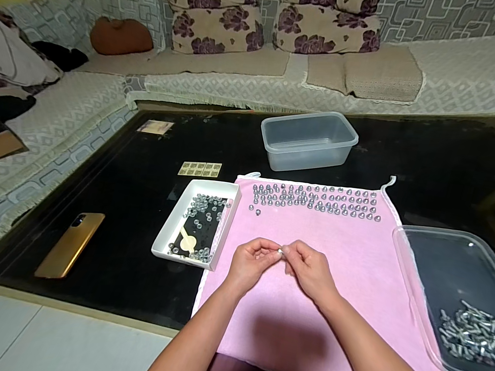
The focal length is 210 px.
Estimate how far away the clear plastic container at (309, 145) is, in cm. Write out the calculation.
Opposite edges: (264, 145), (358, 136)
Physical size parallel to the image plane ≈ 28.2 cm
Apparent size = √((358 − 264)² + (145 − 136)²) = 94 px
Distance from the camera = focal length × physical size / apparent size = 210 × 28.2 / 94 = 63.0 cm
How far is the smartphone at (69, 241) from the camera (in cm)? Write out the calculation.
Opposite edges: (95, 213), (46, 278)
Physical size parallel to the image plane ≈ 18.9 cm
Apparent size = √((95 − 46)² + (278 − 213)²) = 81 px
Distance from the camera = focal length × physical size / apparent size = 210 × 18.9 / 81 = 49.0 cm
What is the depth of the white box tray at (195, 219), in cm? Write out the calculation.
Opposite edges: (211, 180), (181, 263)
Physical size parallel to the image plane ≈ 20.9 cm
Apparent size = √((211 − 181)² + (263 − 180)²) = 88 px
Distance from the camera = focal length × physical size / apparent size = 210 × 20.9 / 88 = 49.9 cm
